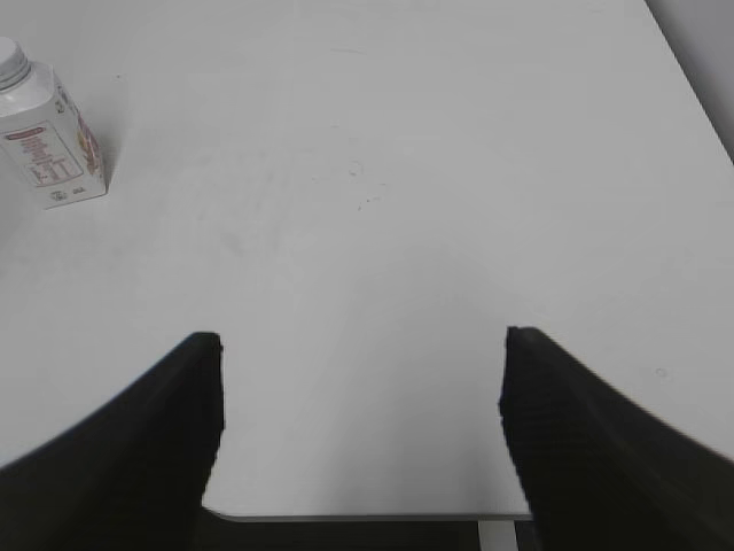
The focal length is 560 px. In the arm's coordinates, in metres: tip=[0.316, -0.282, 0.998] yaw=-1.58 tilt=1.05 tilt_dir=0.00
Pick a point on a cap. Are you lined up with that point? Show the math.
Cap: pixel (13, 61)
Where the gripper would land if it went straight down: (368, 548)
Gap right in the image ~ -0.226 m
Gap up in the image ~ 0.271 m
Image right, in the arm's axes = (cos(yaw), sin(yaw)) = (cos(-1.58), sin(-1.58)) = (-0.009, -1.000)
Image up, in the arm's axes = (-sin(yaw), cos(yaw)) = (1.000, -0.009)
Move = gap right * image right + gap up * image up = -0.226 * (-0.009, -1.000) + 0.271 * (1.000, -0.009) = (0.273, 0.224) m
New position = tip + move = (0.316, -0.282) + (0.273, 0.224) = (0.589, -0.058) m
Distance to move = sqrt(0.273**2 + 0.224**2) = 0.353 m
Lined up (within 0.02 m)? 0.353 >= 0.02, so no
